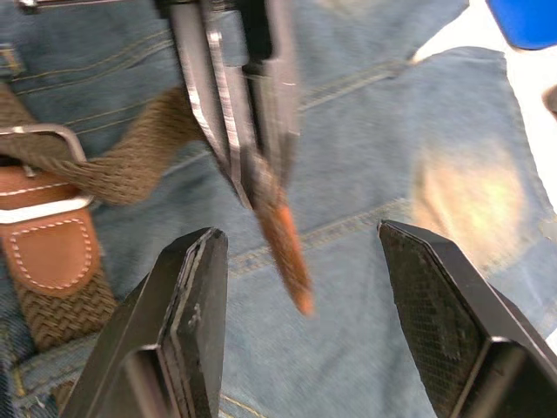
camera to the point at 373,194 longer than camera to the point at 533,97?
no
What depth does the camera see the point at 231,97 at?
The estimated depth of the point at 231,97 from the camera is 9.6 cm.
Tell me how far into the scene the point at 296,337 sits, measured from the camera.
The point at 296,337 appears at a camera distance of 20.7 cm.
How much greater is the camera distance to the point at 312,87 than to the point at 47,399?
Relative to the point at 47,399, the point at 312,87 is further back by 11.1 cm.
What's the distance from my viewpoint to the point at 348,351?
Along the camera's viewing axis, the point at 348,351 is 22.0 cm out.
Between the point at 533,97 and the point at 348,351, how far is it?
The estimated distance from the point at 533,97 to the point at 348,351 is 38.9 cm.
